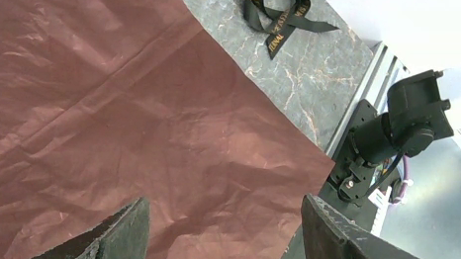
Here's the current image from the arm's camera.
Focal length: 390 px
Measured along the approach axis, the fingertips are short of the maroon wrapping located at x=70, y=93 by 8.1 inches.
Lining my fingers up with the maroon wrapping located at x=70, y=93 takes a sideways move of 6.0 inches left.
